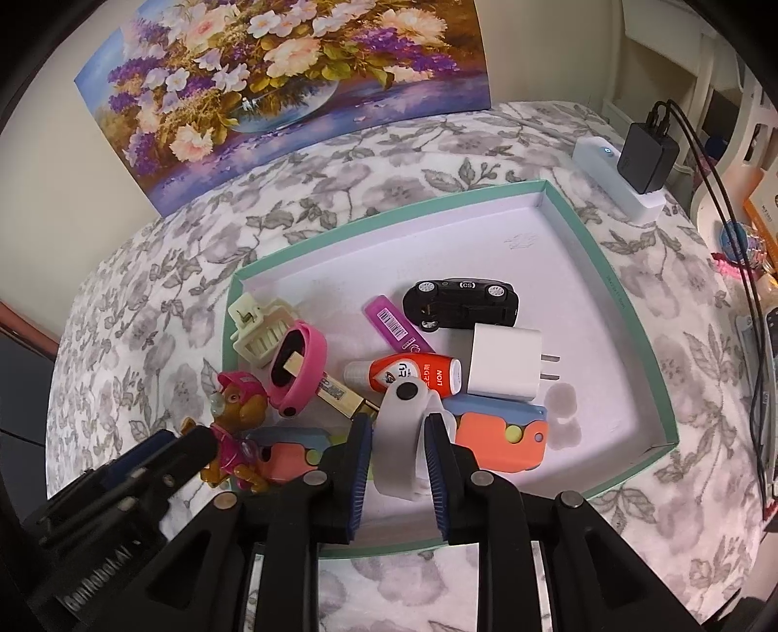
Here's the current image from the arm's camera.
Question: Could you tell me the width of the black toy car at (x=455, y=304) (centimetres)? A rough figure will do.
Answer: 3 centimetres

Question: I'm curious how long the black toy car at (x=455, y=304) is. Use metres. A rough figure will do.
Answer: 0.08 metres

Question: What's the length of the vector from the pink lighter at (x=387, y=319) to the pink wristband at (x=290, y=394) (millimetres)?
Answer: 83 millimetres

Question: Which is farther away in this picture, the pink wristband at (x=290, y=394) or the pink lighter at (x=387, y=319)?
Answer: the pink lighter

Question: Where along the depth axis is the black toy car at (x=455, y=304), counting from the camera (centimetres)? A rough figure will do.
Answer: 19 centimetres

